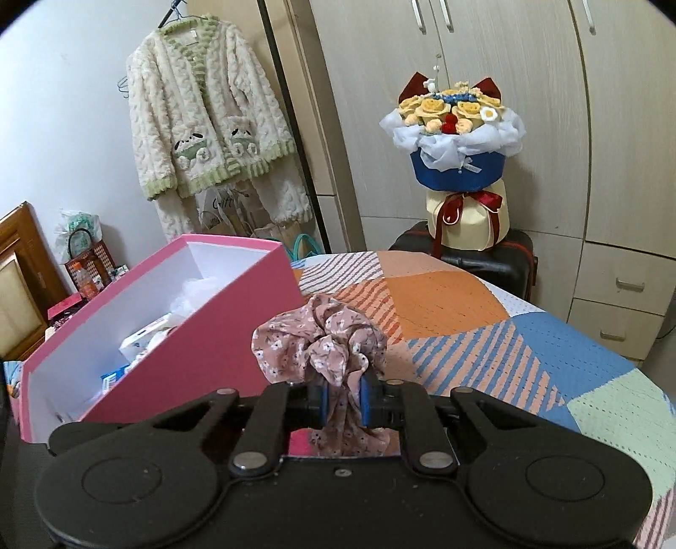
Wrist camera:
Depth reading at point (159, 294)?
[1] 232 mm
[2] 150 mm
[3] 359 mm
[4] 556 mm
3

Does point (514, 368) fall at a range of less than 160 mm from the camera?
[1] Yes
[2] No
2

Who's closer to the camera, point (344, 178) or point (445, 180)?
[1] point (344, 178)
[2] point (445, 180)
2

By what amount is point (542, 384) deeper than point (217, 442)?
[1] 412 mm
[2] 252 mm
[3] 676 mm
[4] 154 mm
4

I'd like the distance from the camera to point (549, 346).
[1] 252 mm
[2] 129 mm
1

